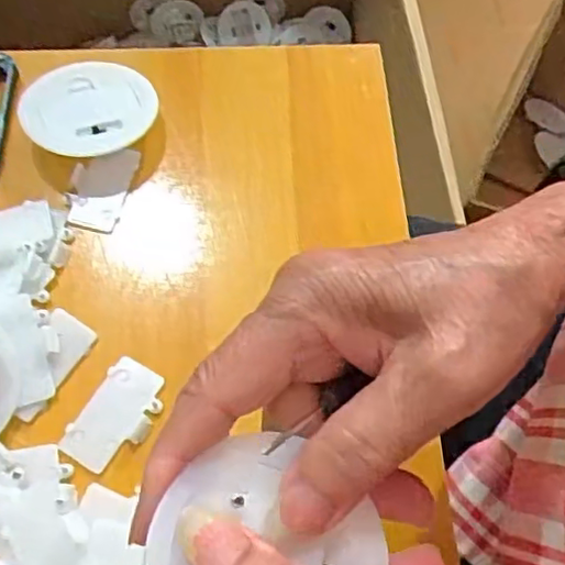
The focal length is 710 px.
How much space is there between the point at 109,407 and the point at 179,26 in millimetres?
667

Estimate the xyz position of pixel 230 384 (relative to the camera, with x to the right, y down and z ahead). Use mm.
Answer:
(-14, 27, 188)

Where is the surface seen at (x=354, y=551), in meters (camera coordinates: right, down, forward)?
(0.020, 0.076, 0.201)

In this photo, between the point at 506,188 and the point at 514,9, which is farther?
the point at 514,9

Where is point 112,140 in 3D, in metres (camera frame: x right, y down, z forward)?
(-0.081, -0.068, 0.338)

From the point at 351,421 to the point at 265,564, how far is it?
42 mm

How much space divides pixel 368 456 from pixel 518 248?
7.5 cm

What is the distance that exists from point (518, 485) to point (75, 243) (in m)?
0.225

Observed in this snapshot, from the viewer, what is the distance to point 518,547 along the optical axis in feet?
0.934

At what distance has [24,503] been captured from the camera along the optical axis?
0.922 ft

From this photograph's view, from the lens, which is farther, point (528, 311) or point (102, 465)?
point (102, 465)

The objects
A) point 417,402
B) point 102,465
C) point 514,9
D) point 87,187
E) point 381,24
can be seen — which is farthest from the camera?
point 514,9

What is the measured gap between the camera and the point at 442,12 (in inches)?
43.69

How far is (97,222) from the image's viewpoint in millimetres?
341

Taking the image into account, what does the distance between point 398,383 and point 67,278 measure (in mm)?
191

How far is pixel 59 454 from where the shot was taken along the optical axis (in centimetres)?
29.4

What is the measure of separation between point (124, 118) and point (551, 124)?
30.10 inches

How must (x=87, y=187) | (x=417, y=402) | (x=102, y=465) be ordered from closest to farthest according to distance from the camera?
(x=417, y=402) < (x=102, y=465) < (x=87, y=187)

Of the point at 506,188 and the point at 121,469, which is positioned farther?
the point at 506,188

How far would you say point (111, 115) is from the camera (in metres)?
0.347

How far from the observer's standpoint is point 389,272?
0.196 metres

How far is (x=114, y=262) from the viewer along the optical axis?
336 mm

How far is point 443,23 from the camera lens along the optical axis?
112.5 centimetres
